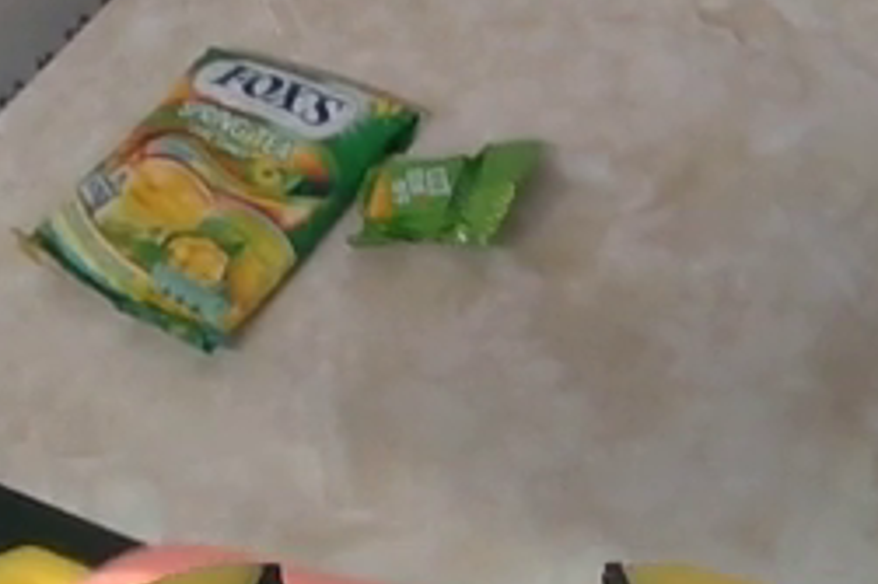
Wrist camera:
If one arm comes in from the left edge of the photo and another from the right, which arm is farther from the green packet at (197, 218), right or left?
Answer:
right
If we cropped this photo down to only its right half, would the green packet at (197, 218) still be in it?
Answer:
no
